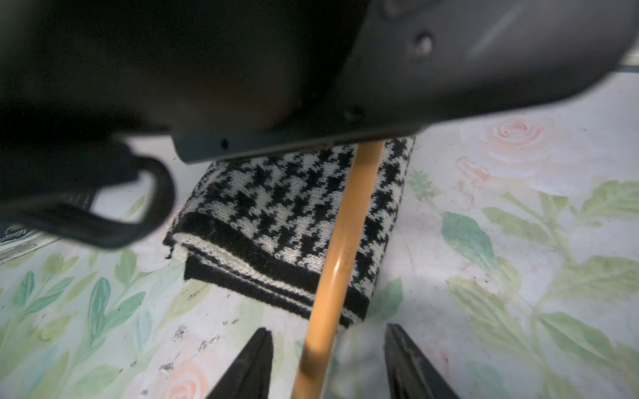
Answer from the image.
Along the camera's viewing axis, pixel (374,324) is seventeen centimetres out.
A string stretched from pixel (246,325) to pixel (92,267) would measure twenty-two centimetres.
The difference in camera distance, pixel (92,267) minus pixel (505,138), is four centimetres.
